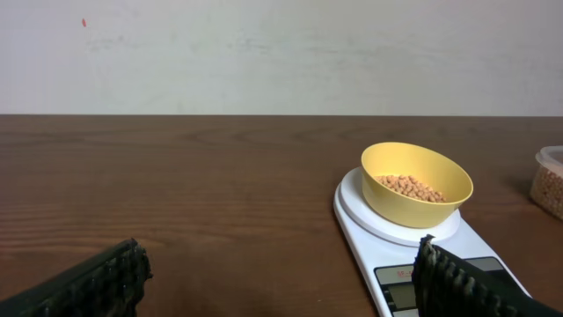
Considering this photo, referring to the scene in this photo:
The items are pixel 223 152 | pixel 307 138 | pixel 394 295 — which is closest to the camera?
pixel 394 295

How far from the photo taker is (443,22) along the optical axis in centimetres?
59.0

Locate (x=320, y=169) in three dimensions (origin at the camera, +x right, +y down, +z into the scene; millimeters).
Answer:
(57, 16, 450)

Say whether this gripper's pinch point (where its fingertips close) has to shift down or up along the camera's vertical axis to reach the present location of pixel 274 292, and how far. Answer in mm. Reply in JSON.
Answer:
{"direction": "down", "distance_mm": 89}

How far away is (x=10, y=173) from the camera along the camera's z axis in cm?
37.6

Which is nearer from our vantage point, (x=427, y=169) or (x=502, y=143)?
(x=427, y=169)

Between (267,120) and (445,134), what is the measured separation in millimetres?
386

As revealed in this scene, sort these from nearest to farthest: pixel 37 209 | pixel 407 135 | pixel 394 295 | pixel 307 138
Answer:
pixel 394 295 → pixel 37 209 → pixel 307 138 → pixel 407 135

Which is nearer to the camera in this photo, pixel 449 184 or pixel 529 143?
pixel 449 184

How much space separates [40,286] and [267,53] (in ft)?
1.795

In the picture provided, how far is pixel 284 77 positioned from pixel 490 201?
16.40 inches

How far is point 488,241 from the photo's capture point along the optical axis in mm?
346

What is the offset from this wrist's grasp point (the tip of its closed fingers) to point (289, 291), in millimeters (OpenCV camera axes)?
(6, 89, 170)

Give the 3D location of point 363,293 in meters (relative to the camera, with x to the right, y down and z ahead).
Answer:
(0.076, 0.128, 0.270)

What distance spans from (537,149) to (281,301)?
649 mm

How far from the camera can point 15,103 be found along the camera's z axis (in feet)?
1.694

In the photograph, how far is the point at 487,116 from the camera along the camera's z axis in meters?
0.742

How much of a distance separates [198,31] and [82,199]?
339 mm

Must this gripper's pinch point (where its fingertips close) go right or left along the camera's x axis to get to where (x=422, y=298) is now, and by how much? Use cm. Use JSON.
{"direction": "right", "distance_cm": 4.7}

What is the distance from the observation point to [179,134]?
0.510 m

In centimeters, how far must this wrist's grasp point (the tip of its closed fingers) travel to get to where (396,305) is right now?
20.0

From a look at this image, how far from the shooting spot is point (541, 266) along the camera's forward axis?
0.319 metres

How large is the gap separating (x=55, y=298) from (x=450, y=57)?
756 mm

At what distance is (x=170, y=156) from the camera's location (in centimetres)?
44.4

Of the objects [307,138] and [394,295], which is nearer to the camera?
[394,295]

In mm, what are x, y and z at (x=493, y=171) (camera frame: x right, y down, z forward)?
(366, 21, 495)

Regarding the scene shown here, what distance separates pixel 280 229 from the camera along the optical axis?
1.091 ft
